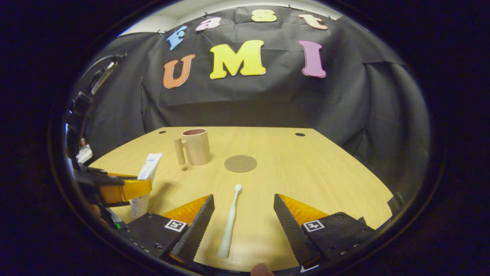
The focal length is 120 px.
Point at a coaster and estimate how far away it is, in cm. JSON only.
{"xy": [240, 163], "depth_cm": 32.9}
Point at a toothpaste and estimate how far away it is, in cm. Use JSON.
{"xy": [147, 173], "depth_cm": 16.2}
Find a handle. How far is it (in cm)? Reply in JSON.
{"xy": [179, 143], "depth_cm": 25.8}
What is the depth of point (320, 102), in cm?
56.3
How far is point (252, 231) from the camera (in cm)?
13.4
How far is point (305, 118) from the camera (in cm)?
62.4
